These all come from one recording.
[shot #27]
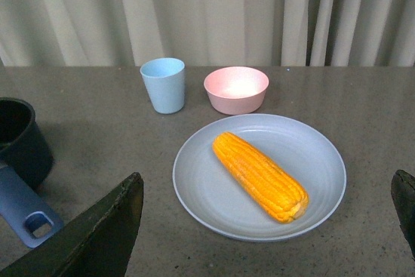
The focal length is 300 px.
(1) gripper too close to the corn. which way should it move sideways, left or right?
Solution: left
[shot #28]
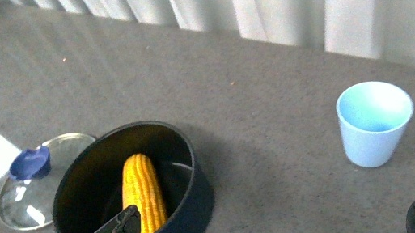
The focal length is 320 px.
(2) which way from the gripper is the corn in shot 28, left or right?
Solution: left
